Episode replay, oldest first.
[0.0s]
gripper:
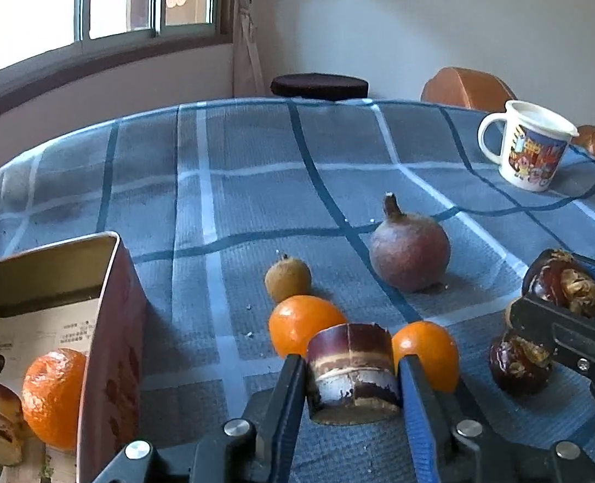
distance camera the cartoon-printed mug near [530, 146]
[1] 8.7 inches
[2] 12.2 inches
2

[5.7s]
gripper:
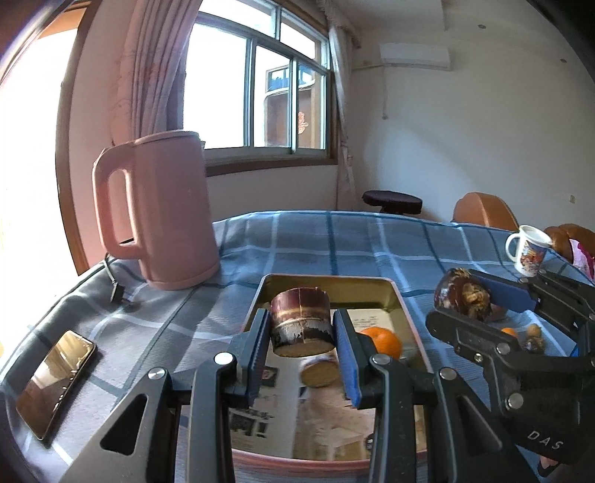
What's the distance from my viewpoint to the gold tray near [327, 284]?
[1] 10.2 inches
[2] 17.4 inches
1

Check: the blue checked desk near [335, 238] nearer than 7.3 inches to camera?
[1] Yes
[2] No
2

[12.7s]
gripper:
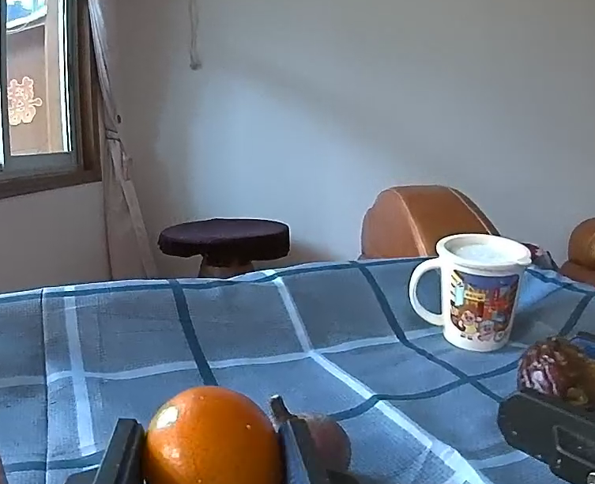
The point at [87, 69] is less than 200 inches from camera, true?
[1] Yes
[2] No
1

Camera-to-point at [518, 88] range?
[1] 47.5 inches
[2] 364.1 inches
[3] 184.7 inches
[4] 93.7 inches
4

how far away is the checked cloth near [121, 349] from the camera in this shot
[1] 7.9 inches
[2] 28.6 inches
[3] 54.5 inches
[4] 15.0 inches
4

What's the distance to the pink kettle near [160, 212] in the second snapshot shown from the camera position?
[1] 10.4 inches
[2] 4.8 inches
1

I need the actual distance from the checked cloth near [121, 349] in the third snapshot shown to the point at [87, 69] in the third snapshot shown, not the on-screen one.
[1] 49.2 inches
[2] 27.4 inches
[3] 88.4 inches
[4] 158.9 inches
3

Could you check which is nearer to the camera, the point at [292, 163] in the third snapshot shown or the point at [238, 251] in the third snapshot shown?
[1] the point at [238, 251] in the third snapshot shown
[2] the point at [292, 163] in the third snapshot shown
1

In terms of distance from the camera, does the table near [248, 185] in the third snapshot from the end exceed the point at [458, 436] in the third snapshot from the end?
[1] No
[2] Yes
2

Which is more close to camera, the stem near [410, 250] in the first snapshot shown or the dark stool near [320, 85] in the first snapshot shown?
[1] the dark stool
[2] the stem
2

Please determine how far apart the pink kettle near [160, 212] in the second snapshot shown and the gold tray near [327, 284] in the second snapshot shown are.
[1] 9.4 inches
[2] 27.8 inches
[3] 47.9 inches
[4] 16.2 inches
1

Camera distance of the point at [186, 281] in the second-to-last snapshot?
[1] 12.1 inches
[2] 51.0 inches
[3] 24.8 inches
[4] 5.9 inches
1

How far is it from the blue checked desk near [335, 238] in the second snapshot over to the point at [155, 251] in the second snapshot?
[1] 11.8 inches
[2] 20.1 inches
1

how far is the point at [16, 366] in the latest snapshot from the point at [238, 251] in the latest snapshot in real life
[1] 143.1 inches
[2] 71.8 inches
2

